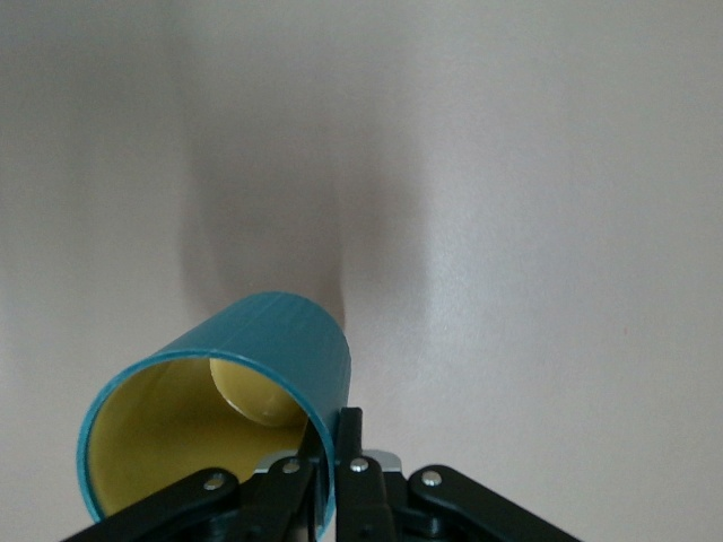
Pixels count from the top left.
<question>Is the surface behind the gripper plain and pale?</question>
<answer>Yes, the surface is a plain, pale grey.</answer>
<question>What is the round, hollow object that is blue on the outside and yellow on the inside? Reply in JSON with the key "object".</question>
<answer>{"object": "cup"}</answer>
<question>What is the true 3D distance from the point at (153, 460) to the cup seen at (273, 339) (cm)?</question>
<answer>6.7 cm</answer>
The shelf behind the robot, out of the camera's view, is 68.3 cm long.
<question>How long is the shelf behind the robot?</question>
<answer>68.3 cm</answer>
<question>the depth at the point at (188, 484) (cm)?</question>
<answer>10.9 cm</answer>
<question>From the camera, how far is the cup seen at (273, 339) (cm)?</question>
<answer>14.5 cm</answer>
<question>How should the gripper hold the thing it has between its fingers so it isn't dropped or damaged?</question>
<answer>Grip the wall firmly but gently</answer>
